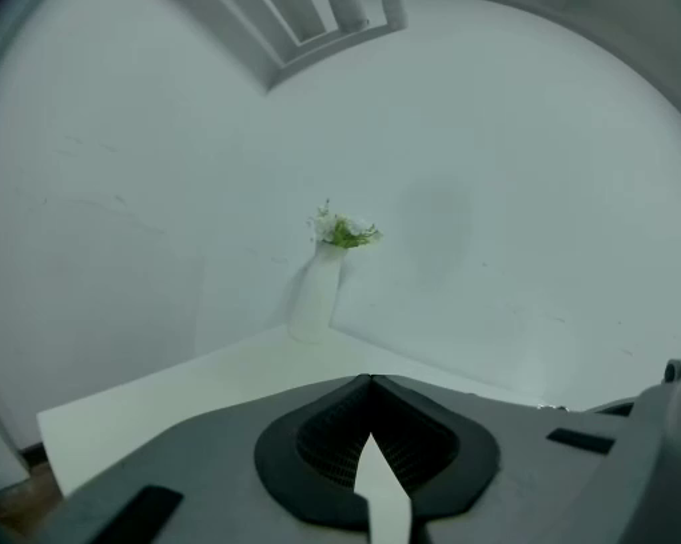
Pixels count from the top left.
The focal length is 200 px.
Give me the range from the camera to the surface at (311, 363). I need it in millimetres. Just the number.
382
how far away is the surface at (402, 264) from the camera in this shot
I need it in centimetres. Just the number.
53.3
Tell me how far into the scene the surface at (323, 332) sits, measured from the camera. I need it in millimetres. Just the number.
482
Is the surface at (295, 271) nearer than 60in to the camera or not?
yes
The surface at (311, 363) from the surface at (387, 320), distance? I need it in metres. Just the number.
0.254
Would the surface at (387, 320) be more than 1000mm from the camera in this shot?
no
